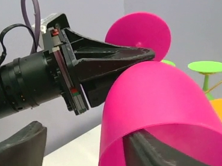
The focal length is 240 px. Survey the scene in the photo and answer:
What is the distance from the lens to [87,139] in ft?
2.738

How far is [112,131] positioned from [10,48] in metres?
0.551

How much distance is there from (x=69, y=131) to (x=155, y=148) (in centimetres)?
77.7

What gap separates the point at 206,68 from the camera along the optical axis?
18.83 inches

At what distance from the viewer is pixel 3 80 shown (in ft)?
0.773

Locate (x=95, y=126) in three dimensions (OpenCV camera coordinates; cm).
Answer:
(-6.3, 17.3, 93.3)

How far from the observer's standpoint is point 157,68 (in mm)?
176

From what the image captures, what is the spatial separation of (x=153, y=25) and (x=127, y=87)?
0.386 feet

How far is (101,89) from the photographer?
0.236 meters

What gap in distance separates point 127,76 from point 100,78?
6.0 centimetres

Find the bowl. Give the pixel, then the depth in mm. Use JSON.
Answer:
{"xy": [161, 112], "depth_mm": 129}

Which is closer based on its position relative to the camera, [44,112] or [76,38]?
[76,38]

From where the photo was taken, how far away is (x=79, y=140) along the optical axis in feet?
2.734

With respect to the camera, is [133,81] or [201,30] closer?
[133,81]

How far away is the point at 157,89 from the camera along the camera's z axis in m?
0.151

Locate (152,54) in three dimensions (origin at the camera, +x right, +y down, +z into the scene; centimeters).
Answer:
(3.9, -2.7, 23.4)

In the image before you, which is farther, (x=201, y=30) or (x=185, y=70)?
(x=185, y=70)

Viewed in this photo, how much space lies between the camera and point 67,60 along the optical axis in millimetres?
219
